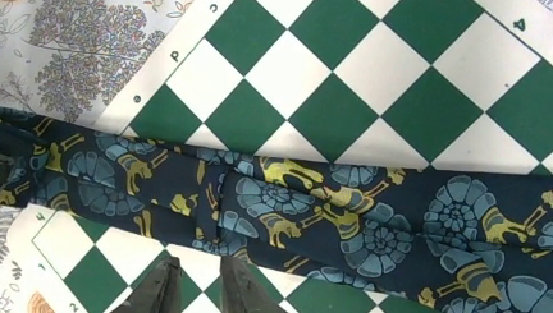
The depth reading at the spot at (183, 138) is 345 mm.
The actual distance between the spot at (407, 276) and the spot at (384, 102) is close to 95 mm.
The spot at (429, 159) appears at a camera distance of 310 mm.
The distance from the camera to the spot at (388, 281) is 302 mm.
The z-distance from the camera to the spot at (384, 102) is 317 mm.
